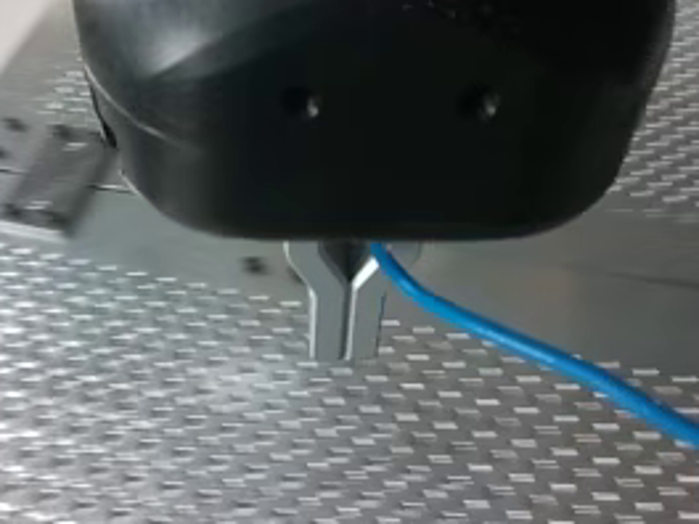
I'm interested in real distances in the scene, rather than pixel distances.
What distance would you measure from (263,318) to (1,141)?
0.256 m

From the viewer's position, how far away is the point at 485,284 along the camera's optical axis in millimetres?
493

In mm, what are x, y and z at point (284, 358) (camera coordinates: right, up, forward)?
(-37, -55, 457)

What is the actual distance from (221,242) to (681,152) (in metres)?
0.317

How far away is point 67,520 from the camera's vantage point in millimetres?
393

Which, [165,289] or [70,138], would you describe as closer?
[165,289]

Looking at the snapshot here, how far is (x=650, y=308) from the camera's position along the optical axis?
1.584 feet

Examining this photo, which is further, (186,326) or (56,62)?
(56,62)

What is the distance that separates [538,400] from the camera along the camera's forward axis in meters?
0.442

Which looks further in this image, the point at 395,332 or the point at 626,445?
the point at 395,332

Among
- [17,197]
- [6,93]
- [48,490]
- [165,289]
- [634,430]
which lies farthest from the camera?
[6,93]

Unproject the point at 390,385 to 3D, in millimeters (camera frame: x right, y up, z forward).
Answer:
(23, -68, 446)

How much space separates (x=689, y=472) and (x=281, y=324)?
0.228 m

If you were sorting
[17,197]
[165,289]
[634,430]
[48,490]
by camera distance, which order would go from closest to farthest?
1. [48,490]
2. [634,430]
3. [165,289]
4. [17,197]

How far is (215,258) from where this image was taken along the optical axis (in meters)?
0.506

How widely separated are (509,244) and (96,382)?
0.265 metres

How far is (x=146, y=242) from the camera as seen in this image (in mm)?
515

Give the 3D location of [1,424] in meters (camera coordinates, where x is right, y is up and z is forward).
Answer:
(-0.192, -0.090, 0.427)

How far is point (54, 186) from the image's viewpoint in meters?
0.542

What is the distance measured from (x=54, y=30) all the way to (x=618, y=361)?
20.02 inches

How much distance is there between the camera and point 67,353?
0.458m

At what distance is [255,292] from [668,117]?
32.2 centimetres

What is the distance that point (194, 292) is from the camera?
1.601 ft
